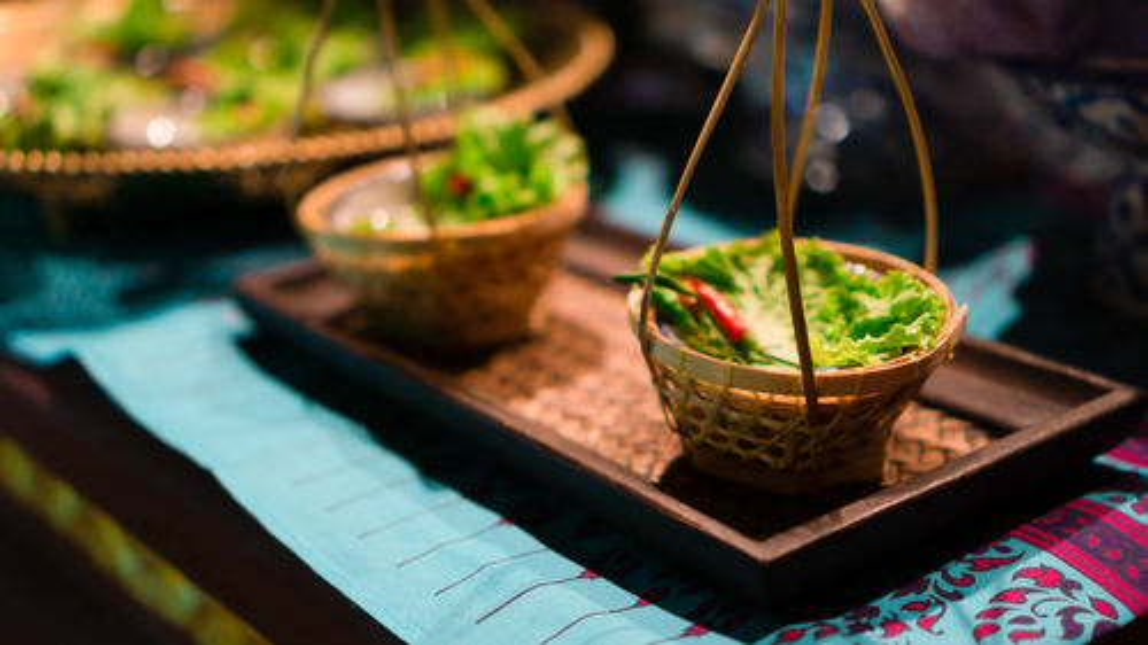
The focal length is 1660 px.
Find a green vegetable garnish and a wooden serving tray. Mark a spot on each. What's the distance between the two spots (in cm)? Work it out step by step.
Green vegetable garnish: pixel (765, 311), depth ≈ 58.1 cm
Wooden serving tray: pixel (650, 476), depth ≈ 58.0 cm
Gap in the image plane ≈ 7.1 cm
Depth gap = 58.1 − 58.0 = 0.1 cm
Straight-line distance = √(gap in the image plane² + depth gap²) = √(7.1² + 0.1²) = 7.1 cm
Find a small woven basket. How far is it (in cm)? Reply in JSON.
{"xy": [777, 407], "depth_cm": 52.5}
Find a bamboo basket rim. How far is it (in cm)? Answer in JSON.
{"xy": [823, 377], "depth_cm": 51.3}
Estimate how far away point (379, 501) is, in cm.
59.6
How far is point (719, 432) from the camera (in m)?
0.55
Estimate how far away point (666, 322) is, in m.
0.56
